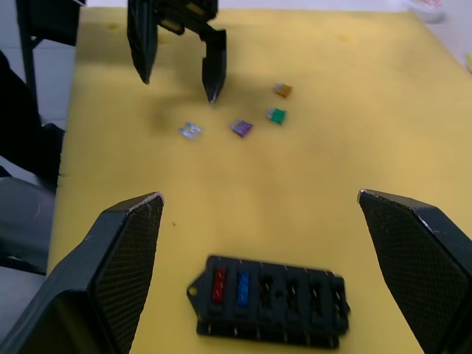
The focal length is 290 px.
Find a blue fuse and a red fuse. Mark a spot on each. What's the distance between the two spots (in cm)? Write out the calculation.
Blue fuse: pixel (243, 282), depth ~ 17.8 cm
Red fuse: pixel (220, 274), depth ~ 18.0 cm
Offset across the image ~ 1.5 cm
Depth offset = 18.0 - 17.8 = 0.2 cm
Straight-line distance = sqrt(offset across the image**2 + depth offset**2) = sqrt(1.5**2 + 0.2**2) = 1.5 cm
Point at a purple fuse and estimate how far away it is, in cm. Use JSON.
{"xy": [241, 127], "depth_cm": 28.1}
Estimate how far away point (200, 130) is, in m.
0.276
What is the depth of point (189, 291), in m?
0.182
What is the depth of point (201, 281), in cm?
18.5
